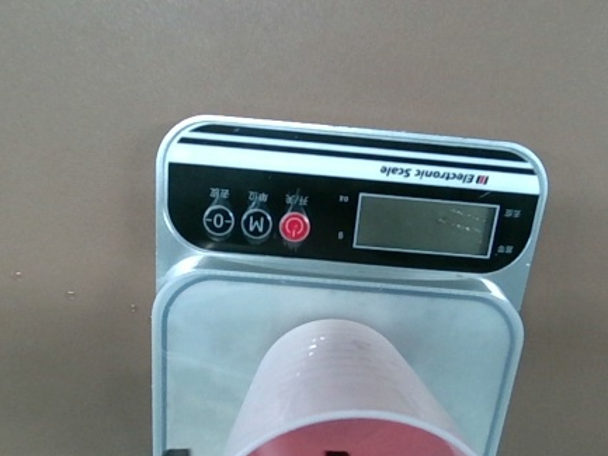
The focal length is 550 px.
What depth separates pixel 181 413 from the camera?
216 mm

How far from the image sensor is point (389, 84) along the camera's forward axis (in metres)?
0.219

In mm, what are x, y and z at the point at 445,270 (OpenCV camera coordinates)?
(56, 17, 218)

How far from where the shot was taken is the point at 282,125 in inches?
8.14

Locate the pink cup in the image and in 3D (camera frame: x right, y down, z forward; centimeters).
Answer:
[348,383], at (1.2, 4.3, 14.7)

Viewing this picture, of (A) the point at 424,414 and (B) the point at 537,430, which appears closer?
(A) the point at 424,414

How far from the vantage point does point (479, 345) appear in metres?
0.215

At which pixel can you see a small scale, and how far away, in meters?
[343,223], 0.212 meters

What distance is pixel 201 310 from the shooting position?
0.676ft

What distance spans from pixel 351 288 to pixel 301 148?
56 millimetres

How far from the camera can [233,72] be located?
216 millimetres

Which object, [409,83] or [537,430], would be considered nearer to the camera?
[409,83]

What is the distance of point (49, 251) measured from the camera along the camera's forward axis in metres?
0.232

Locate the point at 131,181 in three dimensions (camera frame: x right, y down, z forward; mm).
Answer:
(-71, -19, 225)

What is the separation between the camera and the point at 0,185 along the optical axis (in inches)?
8.82

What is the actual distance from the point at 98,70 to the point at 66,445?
177mm

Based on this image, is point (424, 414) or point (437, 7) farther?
point (437, 7)

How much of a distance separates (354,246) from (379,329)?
3.4cm

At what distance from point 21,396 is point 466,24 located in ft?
0.832
